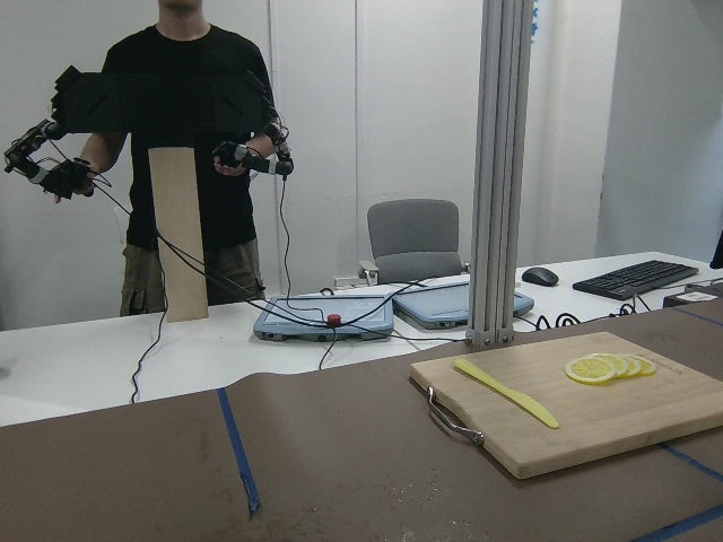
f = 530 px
**Question:** How much further from the camera does pixel <320, 136> appear to be than pixel <373, 402>?
**Answer:** Just about 194.9cm.

**Question:** How do pixel <380, 134> and pixel <560, 365> compare, which is closer to the camera?
**Answer:** Pixel <560, 365> is nearer the lens.

**Question:** Work out which of pixel <145, 481> and pixel <590, 374> is closer to the camera.
**Answer:** Pixel <145, 481> is nearer.

**Question:** Not the pixel distance, the real one: how far is pixel <373, 402> from pixel <320, 136>?
**Answer:** Close to 212.9cm.

**Question:** I'd like the distance from the camera to pixel <312, 488>.
**Answer:** It's roughly 47.6cm from the lens.

**Question:** How far is pixel <590, 374> away from pixel <560, 365>?
**Answer:** About 4.5cm.

**Question:** Could you tell me how far apart pixel <312, 488> and pixel <380, 134> really are?
**Answer:** About 239.8cm.

